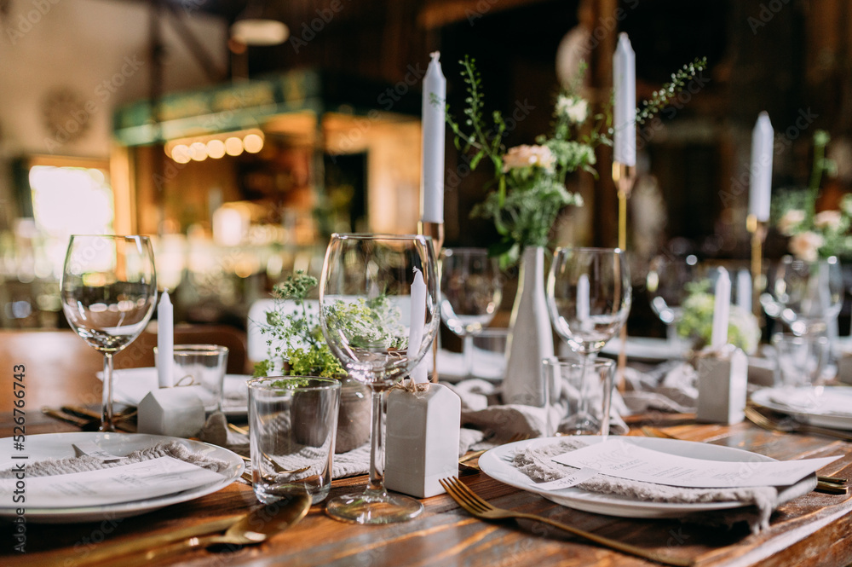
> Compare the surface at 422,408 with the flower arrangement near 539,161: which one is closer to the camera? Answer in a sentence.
Between the surface at 422,408 and the flower arrangement near 539,161, the one that comes first in depth is the surface at 422,408.
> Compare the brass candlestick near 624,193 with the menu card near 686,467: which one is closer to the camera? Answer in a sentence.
Between the brass candlestick near 624,193 and the menu card near 686,467, the one that comes first in depth is the menu card.
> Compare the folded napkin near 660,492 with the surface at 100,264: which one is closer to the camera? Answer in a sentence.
Between the folded napkin near 660,492 and the surface at 100,264, the one that comes first in depth is the folded napkin near 660,492.
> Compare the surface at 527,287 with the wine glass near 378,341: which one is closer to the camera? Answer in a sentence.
Between the surface at 527,287 and the wine glass near 378,341, the one that comes first in depth is the wine glass near 378,341.
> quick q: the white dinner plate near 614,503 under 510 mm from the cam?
no
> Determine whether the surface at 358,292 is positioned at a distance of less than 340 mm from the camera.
no
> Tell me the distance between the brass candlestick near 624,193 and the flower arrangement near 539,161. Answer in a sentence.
The brass candlestick near 624,193 and the flower arrangement near 539,161 are 217 mm apart.
